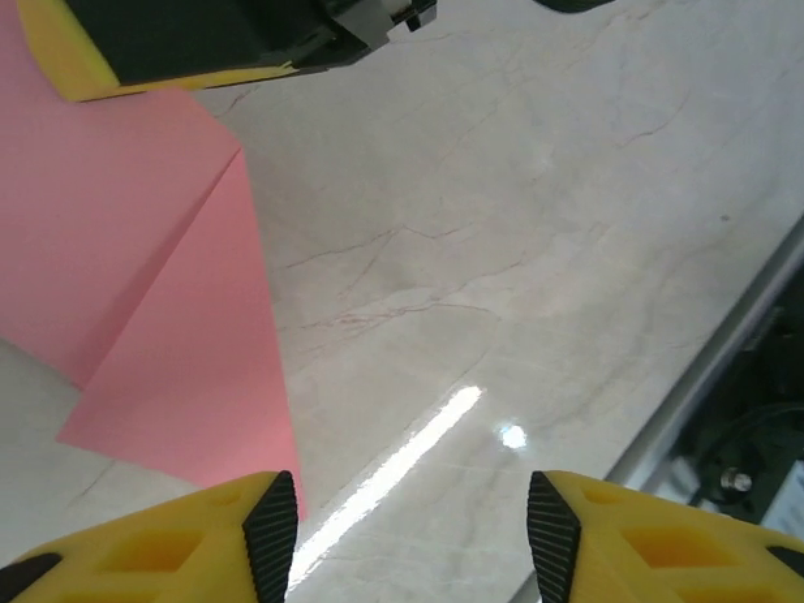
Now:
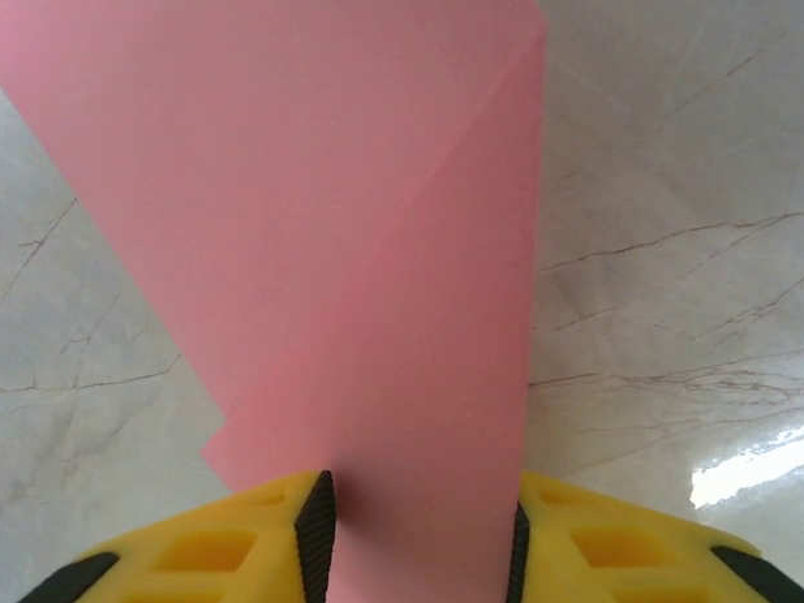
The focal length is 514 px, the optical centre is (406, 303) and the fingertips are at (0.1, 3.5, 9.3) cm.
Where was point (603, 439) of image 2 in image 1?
[296, 358]
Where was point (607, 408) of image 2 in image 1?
[295, 343]
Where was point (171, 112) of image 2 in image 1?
out of view
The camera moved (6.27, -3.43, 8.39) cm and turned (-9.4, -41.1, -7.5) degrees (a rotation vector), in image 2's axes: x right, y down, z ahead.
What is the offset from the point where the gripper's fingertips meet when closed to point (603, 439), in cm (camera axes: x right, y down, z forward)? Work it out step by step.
Match in image 1: (296, 358)
Lens distortion: small
Corrected for the turn = (296, 358) rotated by (9.4, 41.1, 7.5) degrees = (689, 282)
Parallax in y = 282 - 439 = -157 px
Pixels from centre = 282 - 303 = -21 px
Depth = (focal length · move down - pixels from centre · move ahead) / parallax = (514 · (-3.43) - (-21) · 8.39) / (-157) = (-1763.02 - (-176.19)) / (-157) = -1586.83 / (-157) = 10.1 cm
Right of the camera = (x - centre x) · depth / focal length = (603 - 406) · 10.1 / 514 = 3.9 cm
Down from the camera = (y - centre y) · depth / focal length = (439 - 303) · 10.1 / 514 = 2.7 cm
From the fingertips = (right, down, depth) - fingertips = (3.9, 2.7, 10.1) - (0.1, 3.5, 9.3) = (3.8, -0.8, 0.8) cm
Between the fingers? maybe
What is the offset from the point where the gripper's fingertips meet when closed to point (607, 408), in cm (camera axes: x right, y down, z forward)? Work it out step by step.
Match in image 1: (295, 343)
Lens distortion: small
Corrected for the turn = (295, 343) rotated by (9.4, 41.1, 7.5) degrees = (691, 265)
Parallax in y = 265 - 408 = -143 px
Pixels from centre = 265 - 303 = -38 px
Depth = (focal length · move down - pixels from centre · move ahead) / parallax = (514 · (-3.43) - (-38) · 8.39) / (-143) = (-1763.02 - (-318.82)) / (-143) = -1444.2 / (-143) = 10.1 cm
Right of the camera = (x - centre x) · depth / focal length = (607 - 406) · 10.1 / 514 = 3.9 cm
Down from the camera = (y - centre y) · depth / focal length = (408 - 303) · 10.1 / 514 = 2.1 cm
From the fingertips = (right, down, depth) - fingertips = (3.9, 2.1, 10.1) - (0.1, 3.5, 9.3) = (3.8, -1.4, 0.8) cm
Between the fingers? maybe
